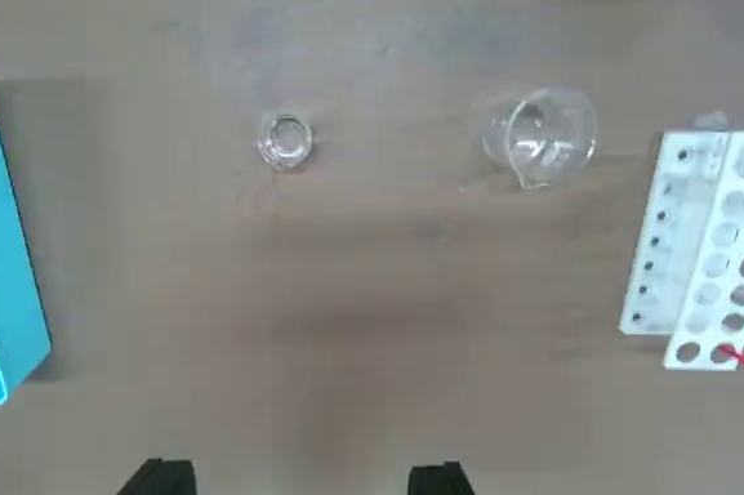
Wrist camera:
Find the distance between the white test-tube rack seen at (695, 257) and the camera.
The depth of the white test-tube rack seen at (695, 257) is 0.452 m.
Between the counter seen at (335, 324) and the graduated cylinder seen at (542, 133), what's closest to the camera?
In this photo, of the counter seen at (335, 324) and the graduated cylinder seen at (542, 133), the one closer to the camera is the graduated cylinder.
width of the graduated cylinder seen at (542, 133)?
The graduated cylinder seen at (542, 133) is approximately 0.108 m in width.
How far from the graduated cylinder seen at (542, 133) is the counter seen at (335, 324)?
From the counter seen at (335, 324) to the graduated cylinder seen at (542, 133) it is 0.298 m.
